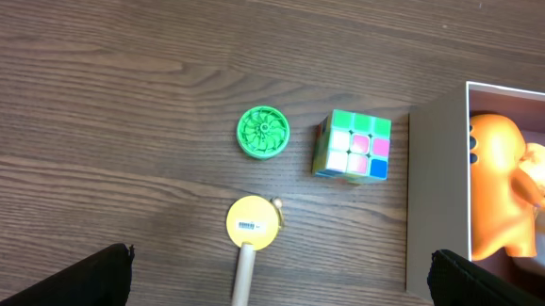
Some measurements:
<question>camera to the point at (490, 24) distance pls
[A] 74.1 cm [B] 9.7 cm [C] 37.6 cm [D] 19.1 cm</question>
<answer>C</answer>
<question>Estimate the camera's range to the point at (404, 85).
[A] 64.0 cm [B] 34.8 cm</question>
<answer>B</answer>
<question>Depth of the point at (156, 211) from the viewer?
[A] 6.2 cm [B] 13.6 cm [C] 29.5 cm</question>
<answer>C</answer>
